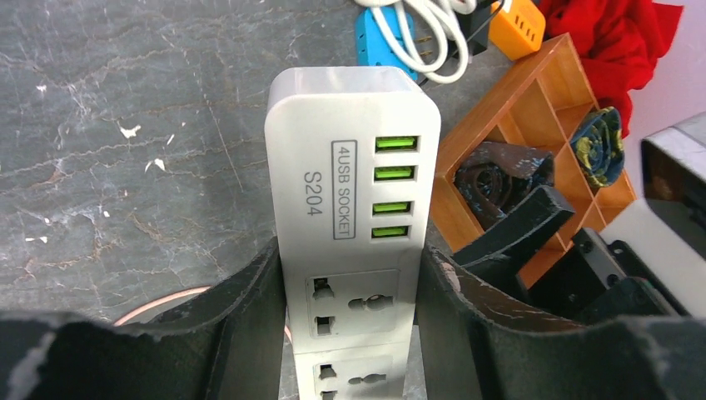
which nearer the spot at (x=196, y=132) or the spot at (x=436, y=172) ... the spot at (x=196, y=132)
3D distance between the spot at (x=196, y=132) and the spot at (x=130, y=268) ... 10 cm
the spot at (x=315, y=379) vs the spot at (x=82, y=37) nearer ... the spot at (x=315, y=379)
